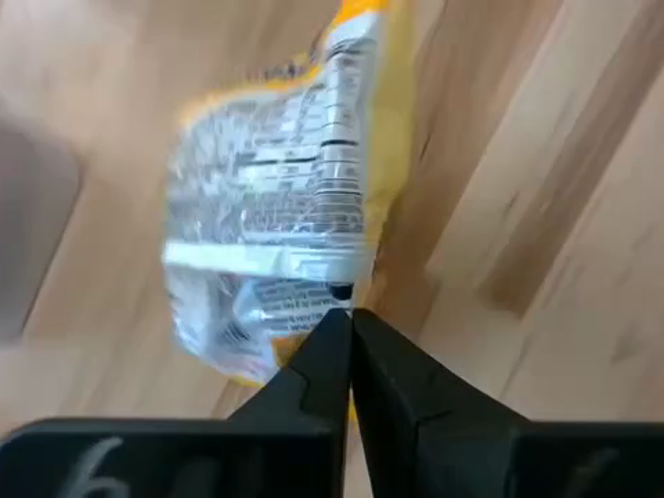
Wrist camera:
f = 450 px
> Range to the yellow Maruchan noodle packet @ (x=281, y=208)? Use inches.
That's 4.4in.
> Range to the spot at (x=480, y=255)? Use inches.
That's 7.3in.
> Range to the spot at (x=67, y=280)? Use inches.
That's 8.9in.
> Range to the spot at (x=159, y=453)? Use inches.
That's 1.4in.
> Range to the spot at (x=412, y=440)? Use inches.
That's 2.5in.
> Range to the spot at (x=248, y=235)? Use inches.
That's 4.7in.
